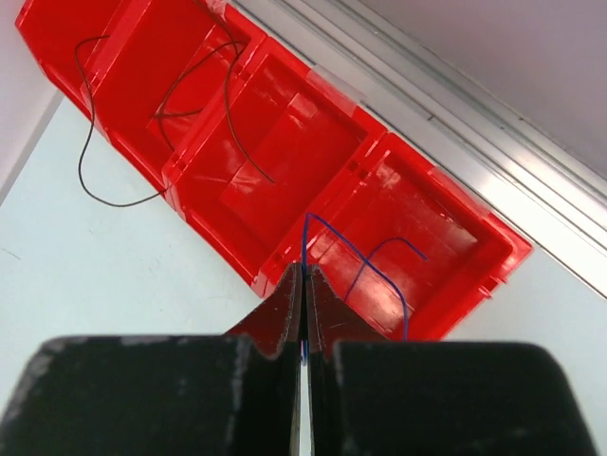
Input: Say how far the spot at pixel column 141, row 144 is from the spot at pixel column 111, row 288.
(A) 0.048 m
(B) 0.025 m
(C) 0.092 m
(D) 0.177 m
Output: (D)
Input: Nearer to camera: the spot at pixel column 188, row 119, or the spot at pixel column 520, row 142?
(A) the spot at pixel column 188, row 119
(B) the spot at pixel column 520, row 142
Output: (B)
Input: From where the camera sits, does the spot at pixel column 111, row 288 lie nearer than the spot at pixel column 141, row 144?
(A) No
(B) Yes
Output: (A)
